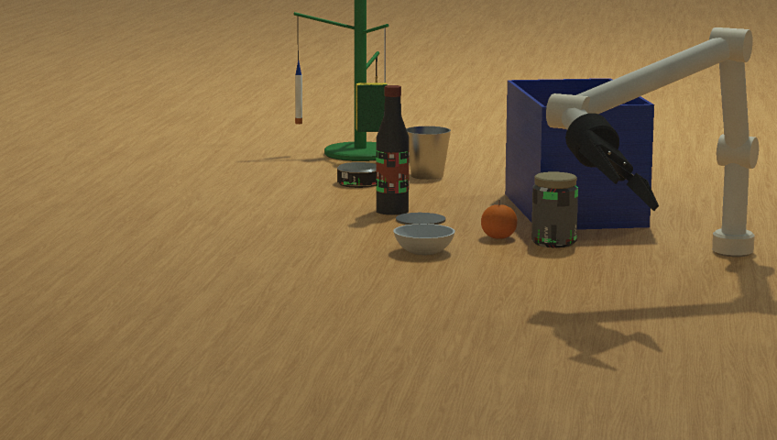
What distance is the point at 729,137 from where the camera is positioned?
3.053m

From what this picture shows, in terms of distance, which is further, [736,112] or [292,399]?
[736,112]

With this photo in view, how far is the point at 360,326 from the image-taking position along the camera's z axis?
268.7cm

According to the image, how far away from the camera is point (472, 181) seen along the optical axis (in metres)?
3.675

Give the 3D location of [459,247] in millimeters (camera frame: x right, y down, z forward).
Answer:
(120, 47, 3146)

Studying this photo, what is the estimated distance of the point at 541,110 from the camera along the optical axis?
322.0 cm

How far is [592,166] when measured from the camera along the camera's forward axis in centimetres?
279.2

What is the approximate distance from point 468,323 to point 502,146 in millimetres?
1363

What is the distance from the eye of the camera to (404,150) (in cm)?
336.5

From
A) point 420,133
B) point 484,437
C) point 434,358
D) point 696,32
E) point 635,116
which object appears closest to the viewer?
point 484,437

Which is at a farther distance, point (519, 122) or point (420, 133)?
point (420, 133)

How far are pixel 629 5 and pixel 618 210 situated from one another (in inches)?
134.39

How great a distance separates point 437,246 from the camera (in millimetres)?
3075

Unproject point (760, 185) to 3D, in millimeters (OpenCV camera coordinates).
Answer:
(728, -67, 3645)

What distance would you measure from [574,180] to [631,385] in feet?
2.491

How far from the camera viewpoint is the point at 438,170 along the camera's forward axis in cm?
368.8

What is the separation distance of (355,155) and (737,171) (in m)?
1.017
